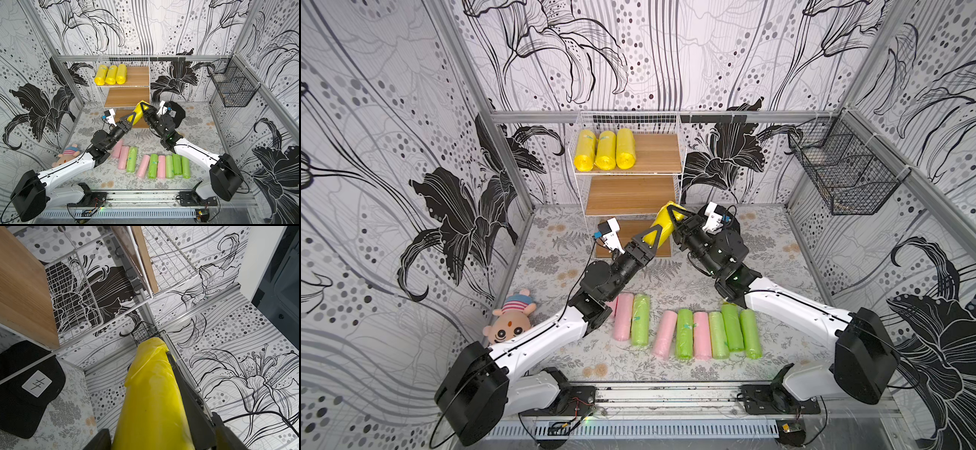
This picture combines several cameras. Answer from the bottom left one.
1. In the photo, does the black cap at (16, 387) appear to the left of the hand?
yes
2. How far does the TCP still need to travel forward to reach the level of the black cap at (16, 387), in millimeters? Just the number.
228
